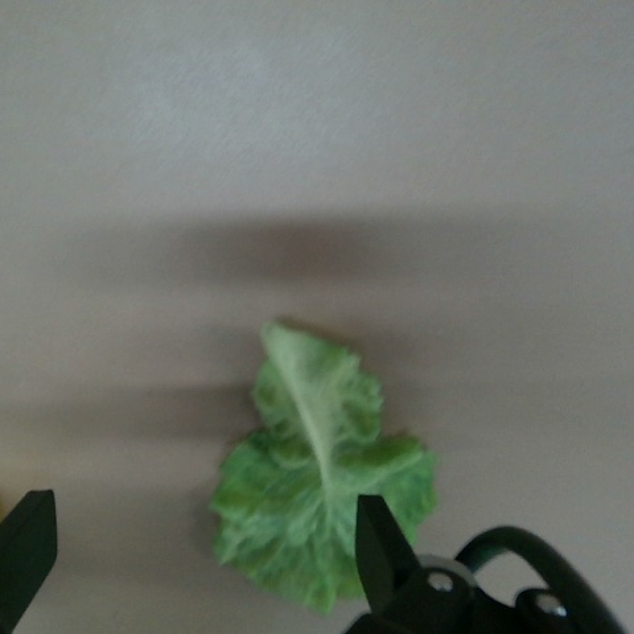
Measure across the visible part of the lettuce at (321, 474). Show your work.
Real span ≈ 10.8 cm
Endpoints: (236, 448), (432, 508)
Apparent span = √((432 - 236)² + (508 - 448)²) = 205 px
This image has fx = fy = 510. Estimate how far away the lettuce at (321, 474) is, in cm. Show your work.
Depth = focal length · real span / apparent span = 510 · 10.8 / 205 = 26.9 cm
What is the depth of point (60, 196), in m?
0.24
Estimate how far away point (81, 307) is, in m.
0.25
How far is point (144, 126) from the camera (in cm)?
22.5
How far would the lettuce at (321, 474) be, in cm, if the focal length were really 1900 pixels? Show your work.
Depth = focal length · real span / apparent span = 1900 · 10.8 / 205 = 100.1 cm
